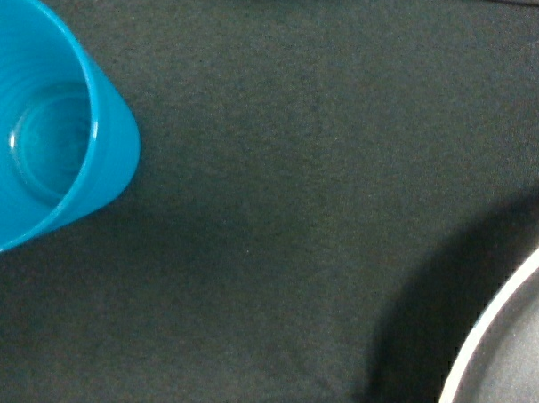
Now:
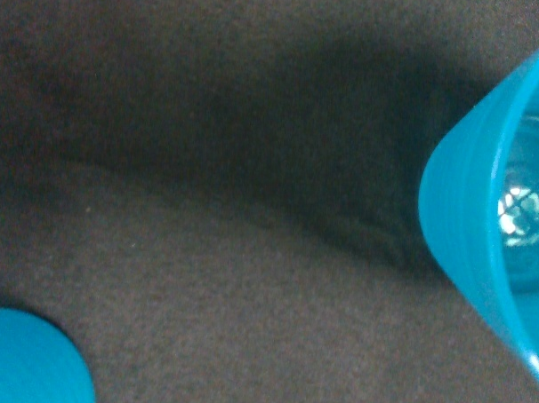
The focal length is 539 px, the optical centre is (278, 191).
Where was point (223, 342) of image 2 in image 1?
[213, 69]
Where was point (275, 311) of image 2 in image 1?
[243, 38]
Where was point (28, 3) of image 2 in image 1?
out of view
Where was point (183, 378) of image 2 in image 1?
[192, 101]
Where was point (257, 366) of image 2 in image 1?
[241, 79]
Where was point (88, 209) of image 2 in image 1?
[96, 2]
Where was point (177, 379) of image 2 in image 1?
[188, 102]
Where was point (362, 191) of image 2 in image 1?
out of view
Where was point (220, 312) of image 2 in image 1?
[206, 49]
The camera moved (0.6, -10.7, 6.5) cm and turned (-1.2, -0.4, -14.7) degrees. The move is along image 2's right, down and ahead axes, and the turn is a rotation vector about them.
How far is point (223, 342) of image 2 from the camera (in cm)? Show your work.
In image 1: (213, 69)
Lens distortion: small
With the camera's turn undone = (213, 69) rotated by (1.2, 0.4, 14.7) degrees = (251, 45)
Parallax in y = 45 - 342 = -297 px
Pixels from centre = 45 - 191 = -146 px
Depth = (focal length * move down - pixels from centre * move ahead) / parallax = (539 * (-10.7) - (-146) * 6.5) / (-297) = (-5767.3 - (-949)) / (-297) = -4818.3 / (-297) = 16.2 cm
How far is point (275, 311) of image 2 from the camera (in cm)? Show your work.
In image 1: (243, 38)
Lens distortion: small
With the camera's turn undone = (243, 38) rotated by (1.2, 0.4, 14.7) degrees = (288, 22)
Parallax in y = 22 - 311 = -289 px
Pixels from centre = 22 - 191 = -169 px
Depth = (focal length * move down - pixels from centre * move ahead) / parallax = (539 * (-10.7) - (-169) * 6.5) / (-289) = (-5767.3 - (-1098.5)) / (-289) = -4668.8 / (-289) = 16.2 cm
